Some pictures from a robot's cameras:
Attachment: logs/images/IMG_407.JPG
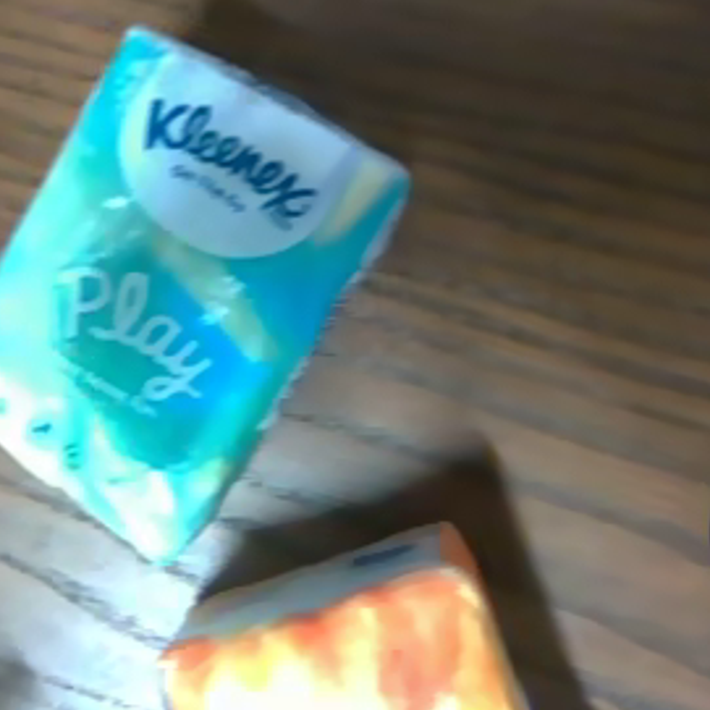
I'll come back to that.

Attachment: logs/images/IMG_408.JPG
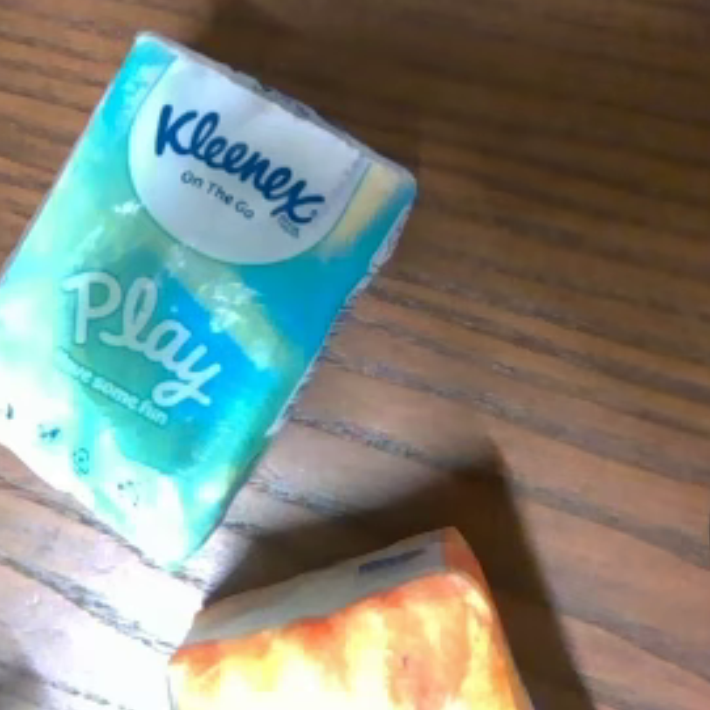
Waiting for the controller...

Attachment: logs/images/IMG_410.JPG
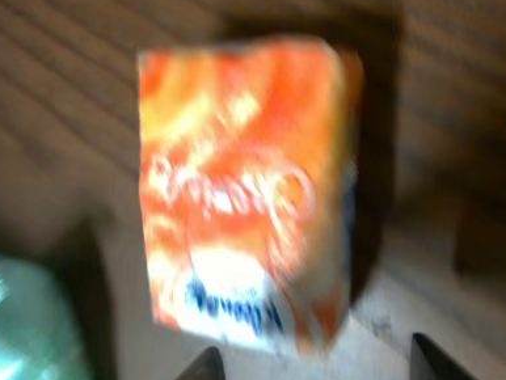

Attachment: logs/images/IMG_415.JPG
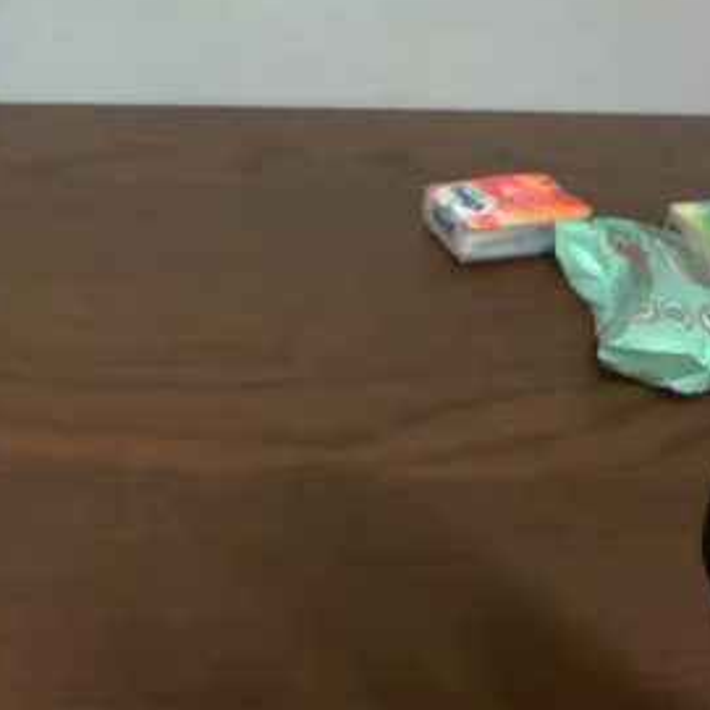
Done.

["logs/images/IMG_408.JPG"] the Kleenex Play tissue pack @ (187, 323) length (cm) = 7.3
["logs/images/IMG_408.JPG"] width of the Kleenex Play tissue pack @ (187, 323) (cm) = 5.1
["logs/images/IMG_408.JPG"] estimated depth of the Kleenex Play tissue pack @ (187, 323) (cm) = 13.3
